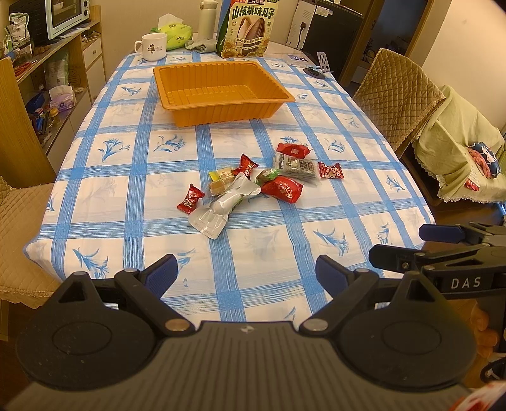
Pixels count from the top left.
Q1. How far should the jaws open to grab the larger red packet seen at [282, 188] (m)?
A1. 0.036 metres

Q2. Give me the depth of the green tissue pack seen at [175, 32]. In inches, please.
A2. 26.4 inches

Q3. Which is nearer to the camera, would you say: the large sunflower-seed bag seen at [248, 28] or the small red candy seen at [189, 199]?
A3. The small red candy

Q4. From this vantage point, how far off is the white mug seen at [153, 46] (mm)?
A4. 585 millimetres

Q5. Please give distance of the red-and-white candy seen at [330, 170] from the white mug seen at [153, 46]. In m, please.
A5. 0.642 metres

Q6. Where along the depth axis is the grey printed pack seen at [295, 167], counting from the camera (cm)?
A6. 40.5 centimetres

